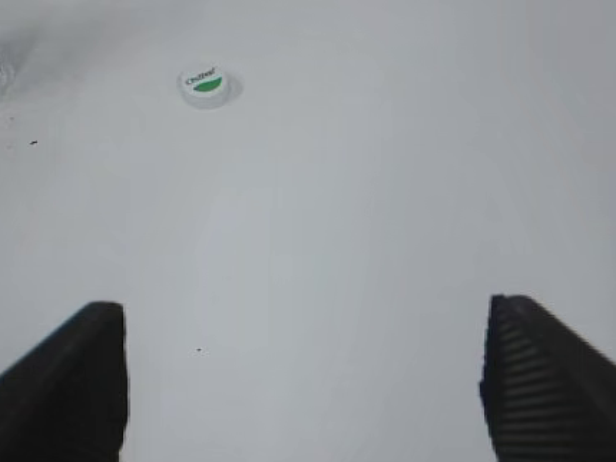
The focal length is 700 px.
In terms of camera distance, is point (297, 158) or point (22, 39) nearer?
point (297, 158)

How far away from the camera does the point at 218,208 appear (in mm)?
417

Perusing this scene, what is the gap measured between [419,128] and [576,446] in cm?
38.7

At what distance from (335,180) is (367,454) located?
16.6 cm

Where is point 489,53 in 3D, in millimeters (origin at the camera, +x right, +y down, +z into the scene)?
(131, -129, 505)

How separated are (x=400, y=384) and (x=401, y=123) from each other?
0.595 ft

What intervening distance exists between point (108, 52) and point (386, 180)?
0.215 m

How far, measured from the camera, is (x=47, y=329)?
1.208 feet

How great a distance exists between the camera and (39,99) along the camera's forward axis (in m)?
0.458

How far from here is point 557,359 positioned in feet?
0.309

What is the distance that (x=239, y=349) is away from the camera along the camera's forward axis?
36.7cm

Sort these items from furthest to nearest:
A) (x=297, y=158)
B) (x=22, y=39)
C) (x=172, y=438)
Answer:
1. (x=22, y=39)
2. (x=297, y=158)
3. (x=172, y=438)

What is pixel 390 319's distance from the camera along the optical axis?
1.247ft

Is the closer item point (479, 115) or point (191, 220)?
point (191, 220)

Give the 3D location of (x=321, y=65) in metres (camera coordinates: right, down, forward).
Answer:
(0.010, -0.117, 0.490)

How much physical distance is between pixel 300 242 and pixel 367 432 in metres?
0.114

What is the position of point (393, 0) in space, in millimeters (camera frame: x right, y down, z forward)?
(65, -177, 534)

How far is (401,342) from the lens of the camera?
0.373 meters

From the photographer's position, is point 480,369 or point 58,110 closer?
point 480,369

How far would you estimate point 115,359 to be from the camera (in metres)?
0.113

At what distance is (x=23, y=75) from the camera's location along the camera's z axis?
470 mm

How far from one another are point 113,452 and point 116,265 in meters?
0.288

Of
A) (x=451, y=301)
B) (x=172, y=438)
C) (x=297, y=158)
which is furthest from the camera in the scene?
(x=297, y=158)
